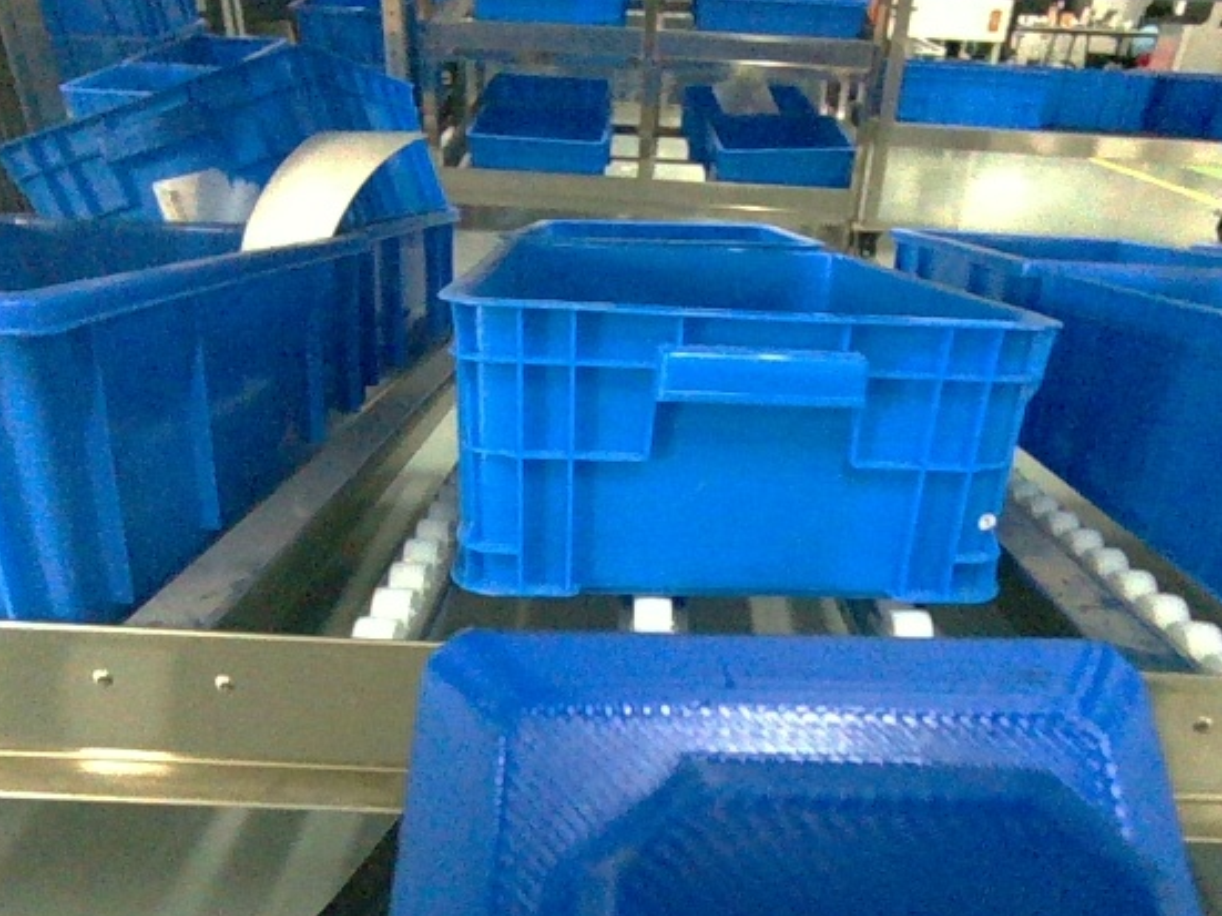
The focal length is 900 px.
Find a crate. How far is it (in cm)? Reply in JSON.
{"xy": [739, 424], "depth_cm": 45.9}
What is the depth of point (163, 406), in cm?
46.6
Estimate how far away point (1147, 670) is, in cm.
42.0
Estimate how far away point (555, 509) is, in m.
0.47
